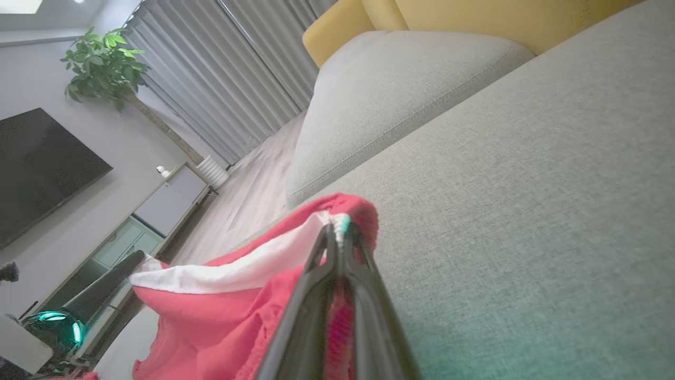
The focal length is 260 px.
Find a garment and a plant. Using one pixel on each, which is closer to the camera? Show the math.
Garment: pixel (221, 312), depth ≈ 17.5 cm
Plant: pixel (105, 64), depth ≈ 240.2 cm
Depths: 17.5 < 240.2
Answer: garment
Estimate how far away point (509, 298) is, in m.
0.124
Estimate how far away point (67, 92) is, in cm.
237.9
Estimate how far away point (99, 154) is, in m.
2.391
